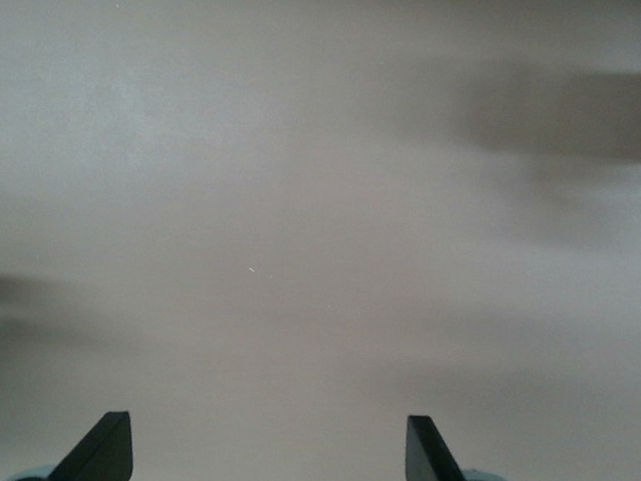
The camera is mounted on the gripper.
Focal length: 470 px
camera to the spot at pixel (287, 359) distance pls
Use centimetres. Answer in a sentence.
From the lens, the spot at pixel (287, 359) is about 56.6 cm away.

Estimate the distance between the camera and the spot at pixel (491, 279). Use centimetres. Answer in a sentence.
The camera sees the spot at pixel (491, 279) at a depth of 55.4 cm.

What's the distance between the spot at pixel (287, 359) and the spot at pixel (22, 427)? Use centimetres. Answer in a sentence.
The estimated distance from the spot at pixel (22, 427) to the spot at pixel (287, 359) is 35.8 cm.

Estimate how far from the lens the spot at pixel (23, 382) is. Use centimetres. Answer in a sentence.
The distance from the camera to the spot at pixel (23, 382) is 57.3 cm.

